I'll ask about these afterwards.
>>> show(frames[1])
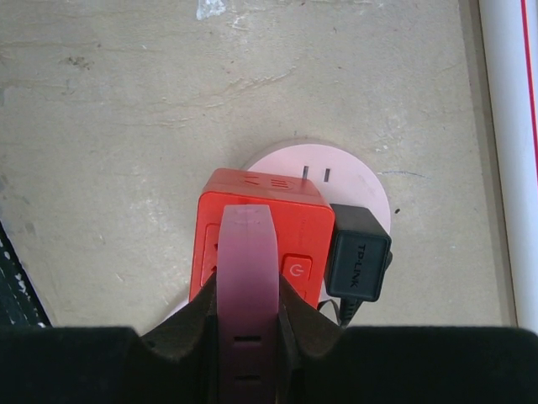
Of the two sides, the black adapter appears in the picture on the right.
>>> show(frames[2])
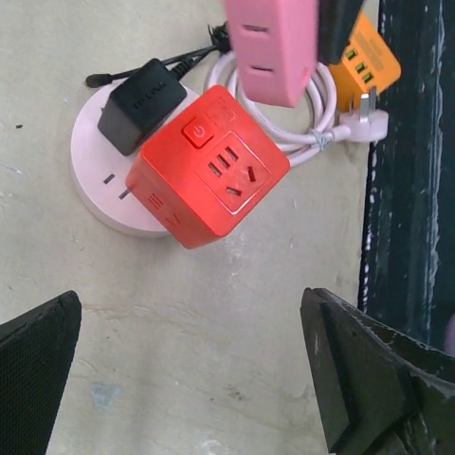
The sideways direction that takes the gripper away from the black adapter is right.
